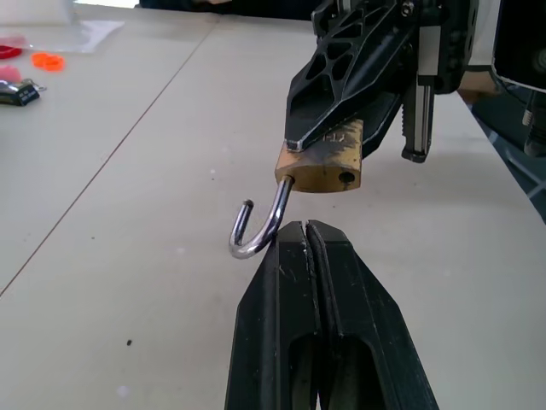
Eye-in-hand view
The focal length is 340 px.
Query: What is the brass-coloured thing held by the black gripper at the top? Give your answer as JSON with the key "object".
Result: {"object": "padlock"}
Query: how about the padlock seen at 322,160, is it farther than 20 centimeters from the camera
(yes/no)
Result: No
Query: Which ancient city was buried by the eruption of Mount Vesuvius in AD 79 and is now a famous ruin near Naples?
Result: Pompeii
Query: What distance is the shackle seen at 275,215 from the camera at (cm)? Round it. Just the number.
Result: 9
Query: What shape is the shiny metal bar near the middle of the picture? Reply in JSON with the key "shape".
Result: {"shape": "hook, like a letter J"}
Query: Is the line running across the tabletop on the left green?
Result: No, it's dark red.
